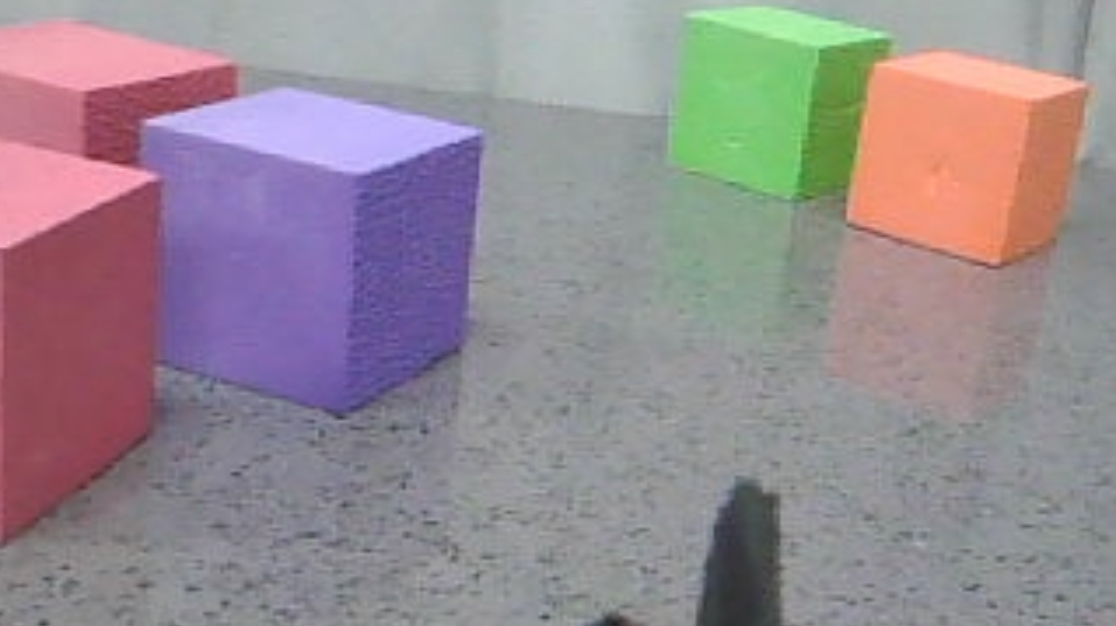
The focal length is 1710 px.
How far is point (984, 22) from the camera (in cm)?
75.5
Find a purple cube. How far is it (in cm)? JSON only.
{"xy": [313, 208], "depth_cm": 39.6}
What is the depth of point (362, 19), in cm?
74.5
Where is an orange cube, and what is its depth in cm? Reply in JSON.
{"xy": [967, 155], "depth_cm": 59.8}
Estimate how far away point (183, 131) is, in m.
0.404
